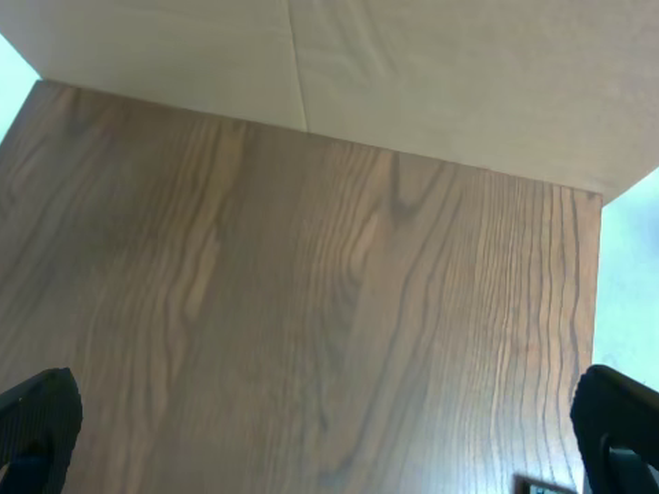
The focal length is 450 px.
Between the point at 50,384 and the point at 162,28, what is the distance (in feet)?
1.605

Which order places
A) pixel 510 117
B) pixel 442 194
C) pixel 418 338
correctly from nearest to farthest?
pixel 510 117
pixel 418 338
pixel 442 194

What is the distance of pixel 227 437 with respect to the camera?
1.588ft

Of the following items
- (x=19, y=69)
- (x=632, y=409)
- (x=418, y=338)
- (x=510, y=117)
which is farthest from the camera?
(x=19, y=69)

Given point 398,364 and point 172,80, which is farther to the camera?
point 172,80

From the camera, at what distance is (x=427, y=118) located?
1.669ft

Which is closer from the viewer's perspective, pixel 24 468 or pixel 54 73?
pixel 24 468

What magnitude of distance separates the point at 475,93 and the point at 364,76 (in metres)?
0.116

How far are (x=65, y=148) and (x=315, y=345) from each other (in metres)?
0.438

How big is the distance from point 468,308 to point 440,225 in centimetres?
10.7

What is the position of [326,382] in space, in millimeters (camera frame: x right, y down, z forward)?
(-4, 151, 499)

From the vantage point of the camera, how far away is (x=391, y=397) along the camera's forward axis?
49.2cm

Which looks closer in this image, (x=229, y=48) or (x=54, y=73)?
(x=229, y=48)

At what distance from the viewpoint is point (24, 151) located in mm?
611

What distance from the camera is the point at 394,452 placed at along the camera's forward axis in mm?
474

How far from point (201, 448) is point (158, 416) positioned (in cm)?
6.0

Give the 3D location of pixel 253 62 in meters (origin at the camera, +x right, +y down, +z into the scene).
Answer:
(-0.085, -0.206, 0.496)

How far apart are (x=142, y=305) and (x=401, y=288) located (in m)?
0.312

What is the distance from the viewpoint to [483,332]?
0.511m

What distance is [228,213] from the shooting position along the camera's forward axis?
0.570m

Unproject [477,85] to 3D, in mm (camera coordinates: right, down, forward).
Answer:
(146, -160, 438)

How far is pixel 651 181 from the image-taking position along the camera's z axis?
24.92 inches

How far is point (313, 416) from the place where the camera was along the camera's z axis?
0.488 m
